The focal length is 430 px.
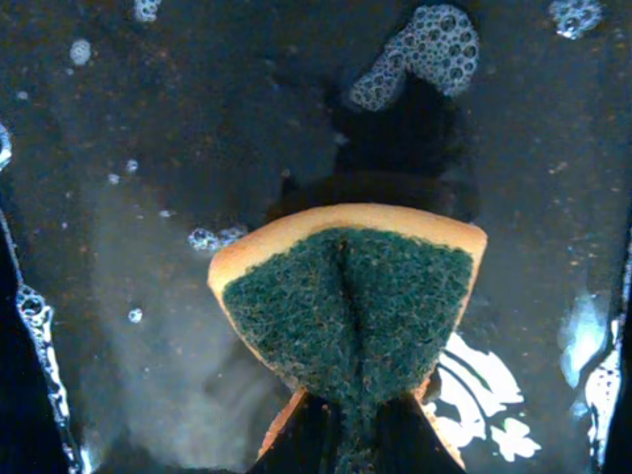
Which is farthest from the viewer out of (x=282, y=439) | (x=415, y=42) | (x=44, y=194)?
(x=44, y=194)

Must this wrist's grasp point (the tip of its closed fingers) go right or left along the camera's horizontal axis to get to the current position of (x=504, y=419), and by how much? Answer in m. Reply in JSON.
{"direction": "right", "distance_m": 0.050}

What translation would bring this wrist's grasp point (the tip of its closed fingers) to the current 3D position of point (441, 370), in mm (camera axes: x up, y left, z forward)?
(-6, -29, 29)

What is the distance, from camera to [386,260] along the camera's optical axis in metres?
0.082

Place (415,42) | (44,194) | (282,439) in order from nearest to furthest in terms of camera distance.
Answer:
1. (282,439)
2. (415,42)
3. (44,194)

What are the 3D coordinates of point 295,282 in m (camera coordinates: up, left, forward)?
(-0.009, 0.004, 0.082)

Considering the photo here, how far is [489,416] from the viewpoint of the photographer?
0.127 metres

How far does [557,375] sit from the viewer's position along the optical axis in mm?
120

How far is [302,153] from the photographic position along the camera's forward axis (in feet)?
0.361

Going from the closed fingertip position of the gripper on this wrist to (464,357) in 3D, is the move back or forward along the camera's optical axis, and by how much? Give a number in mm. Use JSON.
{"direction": "forward", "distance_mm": 27}

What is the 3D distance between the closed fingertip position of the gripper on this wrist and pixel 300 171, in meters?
0.055

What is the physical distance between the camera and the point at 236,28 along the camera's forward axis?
10.3 centimetres

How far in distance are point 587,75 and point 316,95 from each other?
6.6 cm

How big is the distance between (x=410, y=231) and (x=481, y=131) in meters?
0.039

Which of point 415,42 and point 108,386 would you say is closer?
point 415,42

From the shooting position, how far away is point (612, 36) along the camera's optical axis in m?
0.093

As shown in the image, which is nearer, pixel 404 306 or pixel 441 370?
pixel 404 306

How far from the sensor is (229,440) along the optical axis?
0.460 feet

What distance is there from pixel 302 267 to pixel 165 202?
54mm

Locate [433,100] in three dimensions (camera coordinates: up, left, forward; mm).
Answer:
(33, -29, 102)

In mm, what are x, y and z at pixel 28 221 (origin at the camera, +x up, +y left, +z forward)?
(4, 79, 125)

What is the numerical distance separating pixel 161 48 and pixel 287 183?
4.4 centimetres

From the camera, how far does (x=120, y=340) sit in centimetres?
13.3

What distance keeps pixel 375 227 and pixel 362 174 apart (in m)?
0.029

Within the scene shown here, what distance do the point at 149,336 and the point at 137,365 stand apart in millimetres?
11

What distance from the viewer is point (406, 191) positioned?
0.109 meters

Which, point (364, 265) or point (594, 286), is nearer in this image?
point (364, 265)
